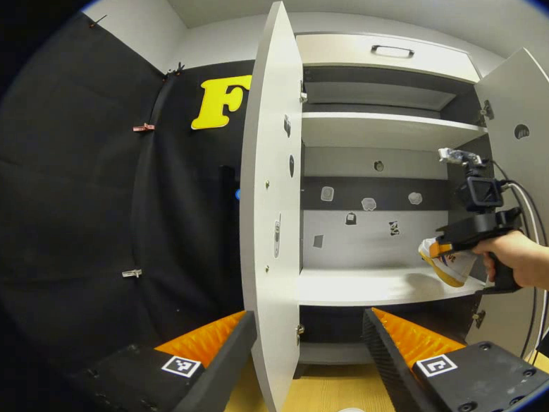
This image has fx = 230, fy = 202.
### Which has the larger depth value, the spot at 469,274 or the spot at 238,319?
spot at 469,274

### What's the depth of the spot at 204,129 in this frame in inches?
36.0

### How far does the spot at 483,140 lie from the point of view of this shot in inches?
14.7

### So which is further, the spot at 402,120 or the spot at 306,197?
spot at 306,197

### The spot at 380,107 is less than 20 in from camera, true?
nope

